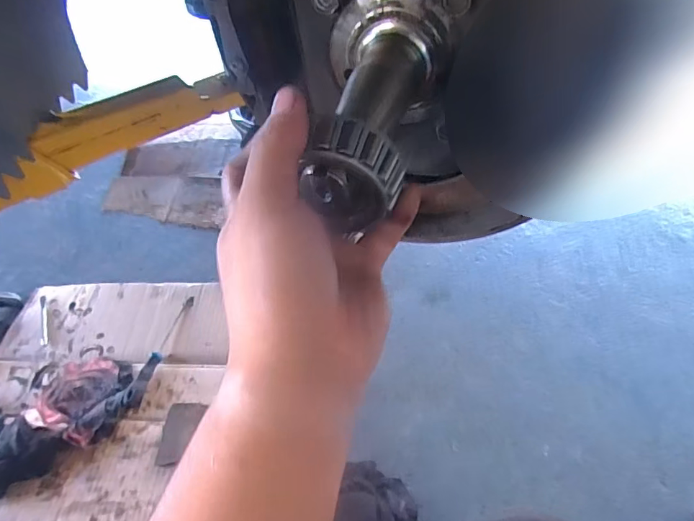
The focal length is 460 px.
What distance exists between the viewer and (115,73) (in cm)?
70.9

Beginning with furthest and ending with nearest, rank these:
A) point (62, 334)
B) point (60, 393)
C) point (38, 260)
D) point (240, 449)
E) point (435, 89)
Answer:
1. point (38, 260)
2. point (62, 334)
3. point (60, 393)
4. point (435, 89)
5. point (240, 449)

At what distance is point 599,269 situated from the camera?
2.867 feet

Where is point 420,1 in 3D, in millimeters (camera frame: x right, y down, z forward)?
(43, -151, 269)

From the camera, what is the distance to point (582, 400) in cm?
71.8

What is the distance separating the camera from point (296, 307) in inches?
7.12

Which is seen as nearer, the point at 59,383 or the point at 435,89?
the point at 435,89

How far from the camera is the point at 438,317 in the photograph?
834mm

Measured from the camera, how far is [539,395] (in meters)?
0.726

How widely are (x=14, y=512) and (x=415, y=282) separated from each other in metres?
0.735

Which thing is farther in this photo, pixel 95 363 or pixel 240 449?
pixel 95 363

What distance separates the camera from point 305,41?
0.311 metres

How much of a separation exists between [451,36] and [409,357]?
0.610 metres

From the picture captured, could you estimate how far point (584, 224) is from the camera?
3.151 ft

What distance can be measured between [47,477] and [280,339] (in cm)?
74.9

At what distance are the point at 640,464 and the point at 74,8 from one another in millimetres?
1023

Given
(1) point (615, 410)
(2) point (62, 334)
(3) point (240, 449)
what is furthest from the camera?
(2) point (62, 334)

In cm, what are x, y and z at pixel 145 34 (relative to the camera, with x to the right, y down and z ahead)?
(-30.7, -34.5, 70.2)

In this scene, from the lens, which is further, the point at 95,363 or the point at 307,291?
the point at 95,363

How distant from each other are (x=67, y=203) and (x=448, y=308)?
0.958 meters

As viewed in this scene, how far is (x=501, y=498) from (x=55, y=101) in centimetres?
83.2

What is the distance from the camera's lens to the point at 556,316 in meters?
0.820

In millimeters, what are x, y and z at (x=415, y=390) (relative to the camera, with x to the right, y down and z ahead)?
(112, 213, 755)
